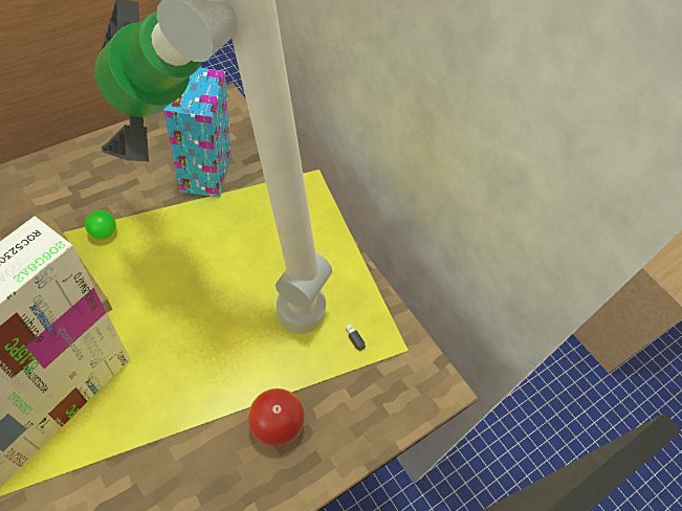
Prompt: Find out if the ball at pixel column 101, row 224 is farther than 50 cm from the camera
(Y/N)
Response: Y

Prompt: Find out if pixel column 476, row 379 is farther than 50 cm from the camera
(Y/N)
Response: Y

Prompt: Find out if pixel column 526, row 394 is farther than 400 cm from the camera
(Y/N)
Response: N

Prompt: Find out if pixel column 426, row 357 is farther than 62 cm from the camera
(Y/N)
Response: Y

